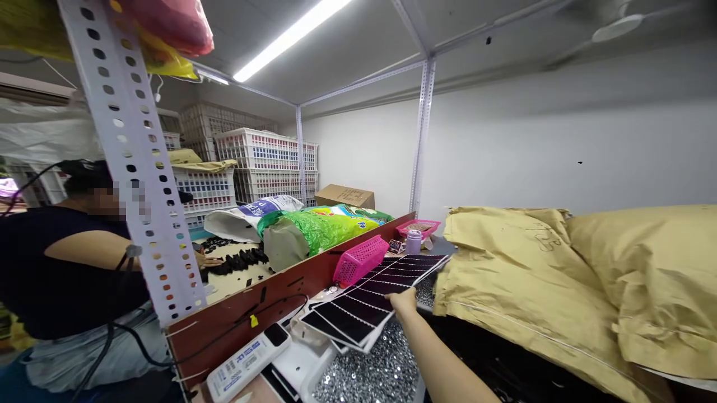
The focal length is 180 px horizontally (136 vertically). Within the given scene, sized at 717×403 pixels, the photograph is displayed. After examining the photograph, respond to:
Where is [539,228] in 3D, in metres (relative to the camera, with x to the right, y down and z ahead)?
(0.679, 0.126, 0.643)

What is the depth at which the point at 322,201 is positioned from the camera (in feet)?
5.560

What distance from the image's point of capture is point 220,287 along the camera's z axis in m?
0.671

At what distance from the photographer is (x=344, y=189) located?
1.708 meters

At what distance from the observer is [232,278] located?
736 millimetres

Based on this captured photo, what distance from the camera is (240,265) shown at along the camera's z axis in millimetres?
797

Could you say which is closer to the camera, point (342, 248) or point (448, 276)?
point (448, 276)

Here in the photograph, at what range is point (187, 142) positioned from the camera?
192.4cm

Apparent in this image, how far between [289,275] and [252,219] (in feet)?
2.650

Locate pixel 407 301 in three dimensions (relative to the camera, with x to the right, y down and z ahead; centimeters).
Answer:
(12.5, 30.9, 41.4)

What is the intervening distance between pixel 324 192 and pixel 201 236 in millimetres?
985

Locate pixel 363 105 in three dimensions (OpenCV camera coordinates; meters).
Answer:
(0.118, -1.490, 2.036)

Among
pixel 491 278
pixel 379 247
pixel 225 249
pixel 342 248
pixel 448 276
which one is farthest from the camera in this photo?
pixel 225 249

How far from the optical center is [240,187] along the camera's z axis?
5.417 feet

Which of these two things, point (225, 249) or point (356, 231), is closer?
point (356, 231)

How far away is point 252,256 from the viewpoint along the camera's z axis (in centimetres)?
89.5

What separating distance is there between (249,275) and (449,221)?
0.974 metres

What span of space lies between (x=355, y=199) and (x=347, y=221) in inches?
34.16

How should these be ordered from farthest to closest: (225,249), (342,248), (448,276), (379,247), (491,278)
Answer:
1. (225,249)
2. (379,247)
3. (342,248)
4. (448,276)
5. (491,278)

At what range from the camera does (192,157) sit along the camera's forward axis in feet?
4.472

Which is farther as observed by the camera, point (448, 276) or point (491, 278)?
point (448, 276)

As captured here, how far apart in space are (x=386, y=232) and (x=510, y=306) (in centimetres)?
60.1

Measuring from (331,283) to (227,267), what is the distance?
19.99 inches
